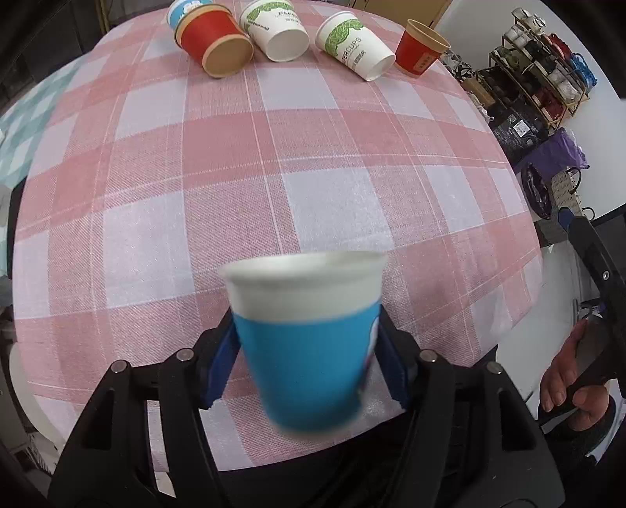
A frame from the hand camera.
Prompt: What's the range from the camera to the spot at 346,349?
Response: 3.0 inches

Prompt: Work out how far the spot at 330,173 is from the camera's viewpoint.
Response: 7.5 inches

Prompt: Given the spot at 401,158 and the spot at 496,163, return the one farther from the camera.
Response: the spot at 496,163

Prompt: I'd like the distance from the camera to the spot at 368,419.
Response: 5.6 inches

Prompt: At what distance from the camera does the spot at 136,115 appear?
Response: 6.5 inches

Prompt: Give me the range from the camera to the spot at 363,360.
Response: 3.2 inches

